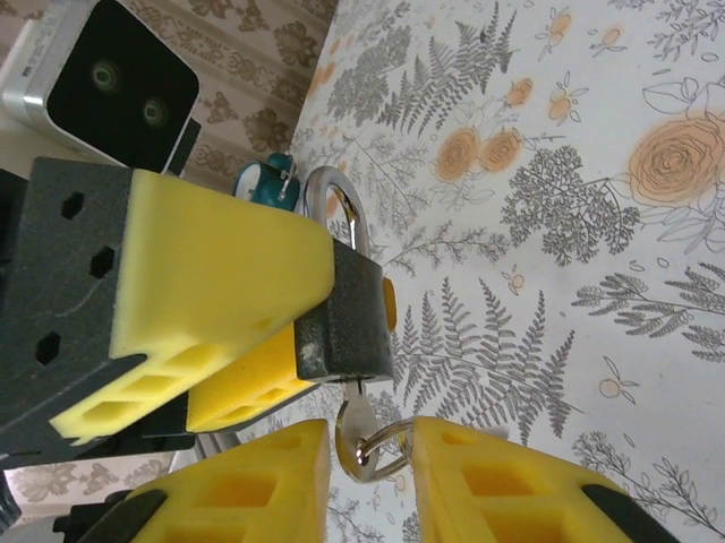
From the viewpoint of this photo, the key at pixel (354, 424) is 92 mm away.
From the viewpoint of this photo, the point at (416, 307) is 307 mm away.
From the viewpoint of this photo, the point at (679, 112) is 196 mm away.
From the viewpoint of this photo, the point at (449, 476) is 67 mm away.
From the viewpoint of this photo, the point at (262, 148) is 680 mm away.
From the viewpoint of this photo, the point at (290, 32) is 673 mm away.
